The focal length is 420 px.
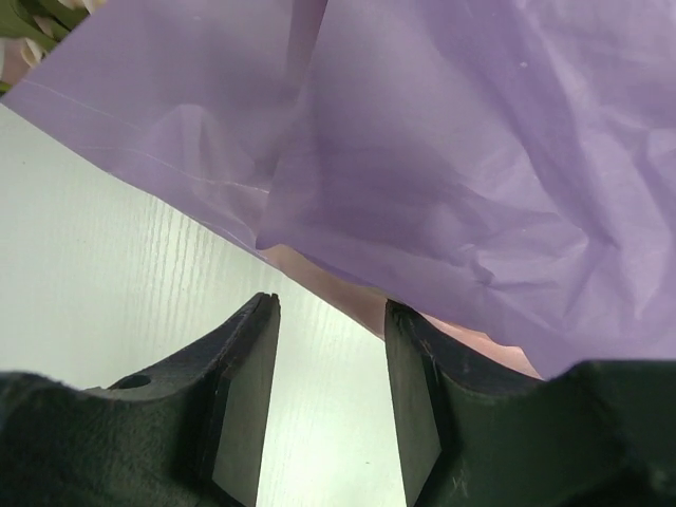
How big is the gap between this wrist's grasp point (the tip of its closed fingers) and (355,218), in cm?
4.0

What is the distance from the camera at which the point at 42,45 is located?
0.162m

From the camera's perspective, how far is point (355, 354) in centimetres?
25.3

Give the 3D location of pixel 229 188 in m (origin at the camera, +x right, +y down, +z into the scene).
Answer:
(-0.048, -0.030, 0.182)

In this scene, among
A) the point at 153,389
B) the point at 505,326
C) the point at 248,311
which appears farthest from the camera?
the point at 505,326

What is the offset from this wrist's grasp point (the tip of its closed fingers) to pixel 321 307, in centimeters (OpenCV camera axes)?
(-0.7, 1.2, 9.4)

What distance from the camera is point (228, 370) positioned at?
0.083m

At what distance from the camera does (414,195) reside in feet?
0.525

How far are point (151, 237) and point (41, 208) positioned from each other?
0.195 ft

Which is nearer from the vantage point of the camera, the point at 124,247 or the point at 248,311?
the point at 248,311

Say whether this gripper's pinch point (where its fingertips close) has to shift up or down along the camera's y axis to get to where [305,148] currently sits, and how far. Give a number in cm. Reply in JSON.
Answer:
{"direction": "up", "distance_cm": 5.7}

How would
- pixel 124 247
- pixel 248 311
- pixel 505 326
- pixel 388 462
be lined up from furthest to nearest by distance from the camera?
1. pixel 388 462
2. pixel 124 247
3. pixel 505 326
4. pixel 248 311

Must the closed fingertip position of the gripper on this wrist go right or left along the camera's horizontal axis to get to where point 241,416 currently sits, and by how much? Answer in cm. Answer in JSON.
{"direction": "left", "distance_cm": 1.9}

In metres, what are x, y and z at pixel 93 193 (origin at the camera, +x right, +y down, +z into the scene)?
(-0.131, -0.033, 0.220)

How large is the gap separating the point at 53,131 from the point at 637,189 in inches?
10.21

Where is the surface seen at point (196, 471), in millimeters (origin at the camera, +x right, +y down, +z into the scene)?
(-23, 35, 66)

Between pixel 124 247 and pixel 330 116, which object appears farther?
pixel 124 247

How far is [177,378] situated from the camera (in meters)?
0.075

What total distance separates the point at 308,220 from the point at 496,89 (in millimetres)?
86

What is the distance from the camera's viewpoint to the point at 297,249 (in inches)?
6.85

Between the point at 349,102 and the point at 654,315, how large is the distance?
7.30 inches

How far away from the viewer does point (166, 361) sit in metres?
0.086

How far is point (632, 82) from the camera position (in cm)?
16.5

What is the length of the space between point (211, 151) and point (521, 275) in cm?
14.4

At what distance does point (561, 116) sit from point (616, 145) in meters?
0.033

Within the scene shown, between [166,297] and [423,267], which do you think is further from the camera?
[166,297]

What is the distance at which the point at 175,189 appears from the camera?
186 millimetres
